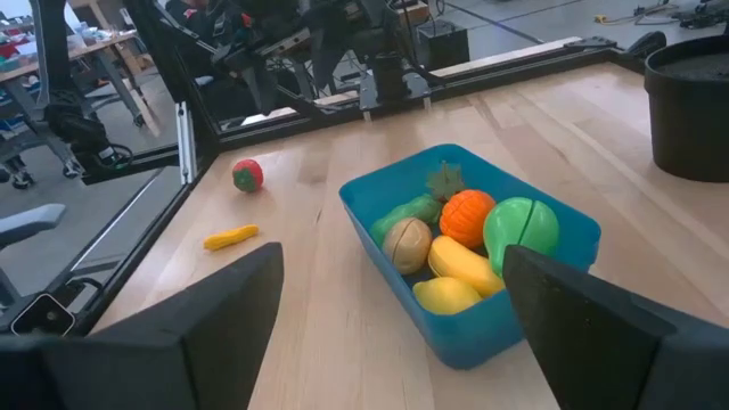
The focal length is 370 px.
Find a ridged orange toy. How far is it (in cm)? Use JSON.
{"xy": [467, 210], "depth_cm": 31.2}
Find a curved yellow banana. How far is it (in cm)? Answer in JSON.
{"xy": [236, 235], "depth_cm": 44.2}
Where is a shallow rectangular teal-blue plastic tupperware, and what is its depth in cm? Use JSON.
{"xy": [467, 336], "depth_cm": 21.4}
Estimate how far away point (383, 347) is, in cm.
27.9
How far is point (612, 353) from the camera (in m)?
0.068
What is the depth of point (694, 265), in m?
0.272
